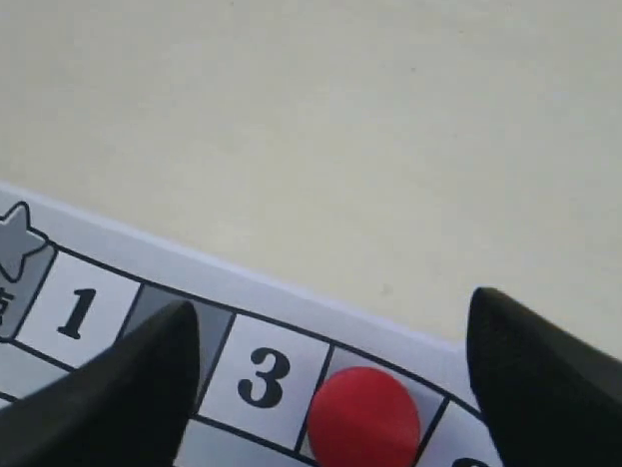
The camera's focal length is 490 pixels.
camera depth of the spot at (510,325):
96 millimeters
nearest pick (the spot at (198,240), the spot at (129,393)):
the spot at (129,393)
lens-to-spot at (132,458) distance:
85 millimeters
